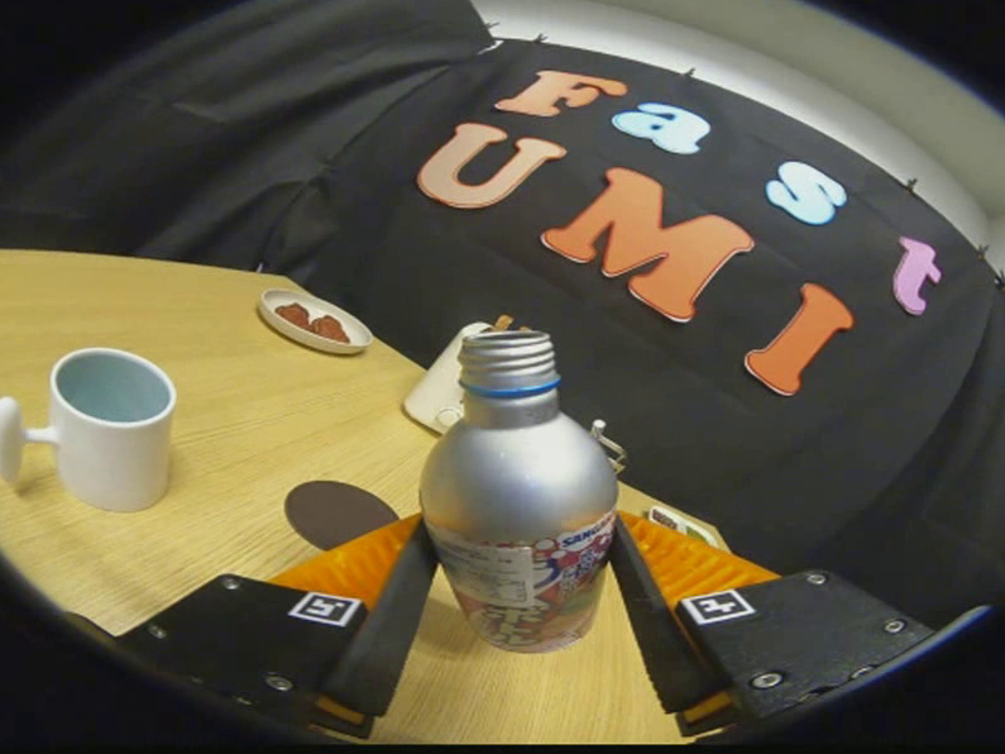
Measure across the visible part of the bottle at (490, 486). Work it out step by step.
Actual span: about 6.0 cm
Edge pixels: (421, 479), (616, 501)
Span in the image = sqrt((616 - 421)^2 + (501 - 479)^2) = 196 px
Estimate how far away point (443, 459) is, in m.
0.118
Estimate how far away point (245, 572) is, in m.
0.174
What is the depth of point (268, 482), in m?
0.259
